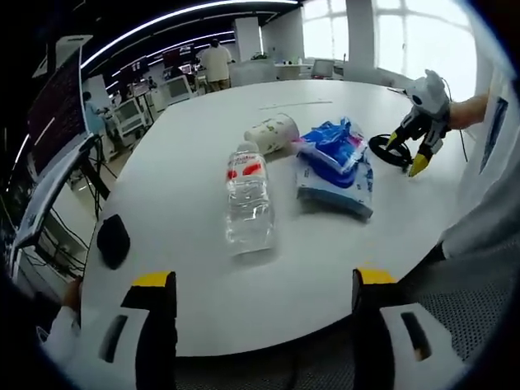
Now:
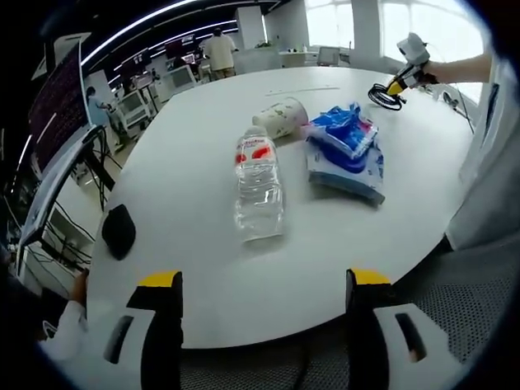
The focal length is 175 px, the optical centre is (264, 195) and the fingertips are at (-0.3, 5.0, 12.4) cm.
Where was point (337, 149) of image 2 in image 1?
[327, 164]
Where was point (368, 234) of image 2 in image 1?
[356, 247]
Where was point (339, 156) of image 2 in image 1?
[329, 171]
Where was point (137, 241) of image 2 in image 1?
[131, 251]
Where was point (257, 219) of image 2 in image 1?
[246, 234]
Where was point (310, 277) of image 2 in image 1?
[299, 288]
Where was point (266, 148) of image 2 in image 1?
[257, 165]
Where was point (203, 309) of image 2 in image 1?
[196, 318]
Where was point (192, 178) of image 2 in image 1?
[185, 192]
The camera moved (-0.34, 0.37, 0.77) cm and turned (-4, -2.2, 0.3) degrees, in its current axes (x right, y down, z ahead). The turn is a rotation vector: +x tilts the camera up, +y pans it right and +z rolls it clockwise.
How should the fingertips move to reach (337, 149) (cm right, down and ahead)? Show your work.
In image 1: (327, 164)
Lens distortion: small
Corrected for the turn = (327, 164) rotated by (4, 2.2, -0.3) degrees = (336, 150)
Shift in x = 336 − 337 = -1 px, too small to triangulate
Depth ≈ 23.0 cm
Right of the camera ≈ 10.5 cm
Down from the camera ≈ -6.7 cm
Offset = (right, down, depth) − fingertips = (10.5, -6.7, 23.0) − (-0.3, 5.0, 12.4) = (10.8, -11.7, 10.6) cm
Between the fingers? no
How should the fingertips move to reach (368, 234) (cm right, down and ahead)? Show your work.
In image 1: (356, 247)
Lens distortion: too large to triangulate
Depth ≈ 16.8 cm
Right of the camera ≈ 11.7 cm
Down from the camera ≈ 4.3 cm
Offset = (right, down, depth) − fingertips = (11.7, 4.3, 16.8) − (-0.3, 5.0, 12.4) = (12.0, -0.7, 4.4) cm
Between the fingers? no
